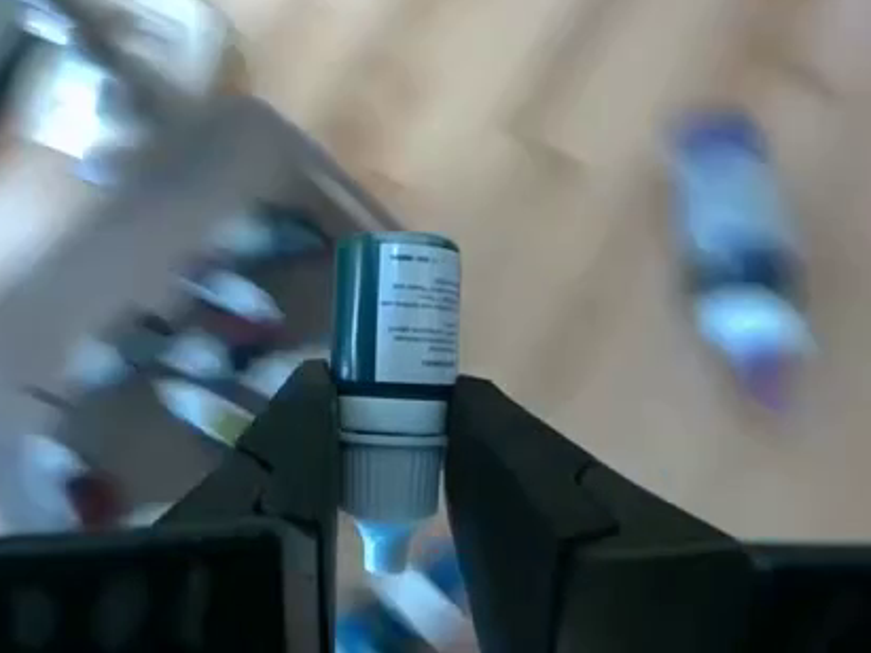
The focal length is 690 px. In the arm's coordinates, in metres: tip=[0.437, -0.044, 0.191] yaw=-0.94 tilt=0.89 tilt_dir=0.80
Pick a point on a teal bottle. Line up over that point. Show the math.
Teal bottle: pixel (395, 312)
Going straight down, the gripper lands at: (406, 399)
Error right in the picture ≈ 0.002 m
Error up in the picture ≈ 0.006 m
Picture right, in the arm's axes = (cos(yaw), sin(yaw)) = (cos(-0.94), sin(-0.94)) = (0.590, -0.808)
Picture up, in the arm's axes = (-sin(yaw), cos(yaw)) = (0.808, 0.590)
Move = error right * picture right + error up * picture up = 0.002 * (0.590, -0.808) + 0.006 * (0.808, 0.590) = (0.006, 0.002) m
Goal = tip + move = (0.437, -0.044) + (0.006, 0.002) = (0.443, -0.042) m
Distance to move = sqrt(0.006^2 + 0.002^2) = 0.006 m
Lined up to begin with (within 0.02 m)? 0.006 < 0.02, so yes
